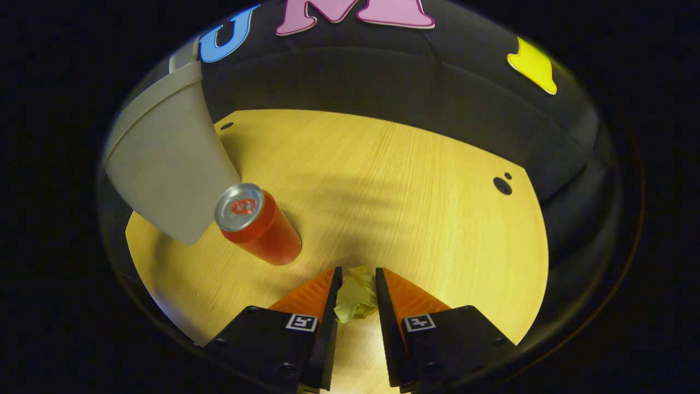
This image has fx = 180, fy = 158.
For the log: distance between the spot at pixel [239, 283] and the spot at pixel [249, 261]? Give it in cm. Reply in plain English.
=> The distance is about 4.0 centimetres.
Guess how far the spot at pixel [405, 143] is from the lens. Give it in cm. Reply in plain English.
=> It's roughly 36.7 centimetres from the lens.
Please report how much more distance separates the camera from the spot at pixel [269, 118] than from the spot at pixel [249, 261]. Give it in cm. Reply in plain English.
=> by 26.6 centimetres
